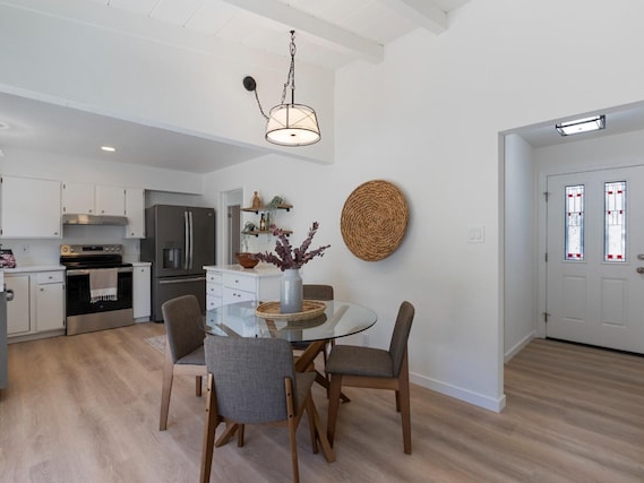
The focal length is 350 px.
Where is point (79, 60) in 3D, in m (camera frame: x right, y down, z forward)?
(-1.49, -1.12, 2.16)

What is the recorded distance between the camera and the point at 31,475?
1.81 m

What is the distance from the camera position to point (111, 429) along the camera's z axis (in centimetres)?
224

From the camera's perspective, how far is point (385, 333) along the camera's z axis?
10.3 feet

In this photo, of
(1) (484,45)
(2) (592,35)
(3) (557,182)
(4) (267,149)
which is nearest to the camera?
(2) (592,35)

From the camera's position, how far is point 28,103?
2914 mm

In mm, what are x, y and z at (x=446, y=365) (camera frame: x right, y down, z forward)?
(971, 970, 2725)

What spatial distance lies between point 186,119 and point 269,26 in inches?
35.7

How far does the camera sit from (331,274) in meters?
3.62

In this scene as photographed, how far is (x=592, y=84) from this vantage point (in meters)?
1.99

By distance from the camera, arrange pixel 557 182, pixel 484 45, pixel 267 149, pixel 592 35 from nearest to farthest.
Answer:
pixel 592 35
pixel 484 45
pixel 267 149
pixel 557 182

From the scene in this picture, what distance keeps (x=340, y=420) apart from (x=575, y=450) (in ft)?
4.49

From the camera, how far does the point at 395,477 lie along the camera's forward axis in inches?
69.8

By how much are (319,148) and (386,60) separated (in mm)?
960

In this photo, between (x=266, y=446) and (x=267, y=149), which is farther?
(x=267, y=149)

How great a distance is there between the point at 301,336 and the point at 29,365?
10.4 ft

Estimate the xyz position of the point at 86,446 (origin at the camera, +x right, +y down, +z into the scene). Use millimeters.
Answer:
(-1386, 1206, 2063)

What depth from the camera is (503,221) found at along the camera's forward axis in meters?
2.44

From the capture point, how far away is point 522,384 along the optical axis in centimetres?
291

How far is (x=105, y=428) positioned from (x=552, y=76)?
3.57m

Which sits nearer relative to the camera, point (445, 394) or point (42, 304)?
point (445, 394)

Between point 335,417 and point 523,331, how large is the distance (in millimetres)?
2911

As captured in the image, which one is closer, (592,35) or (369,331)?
(592,35)
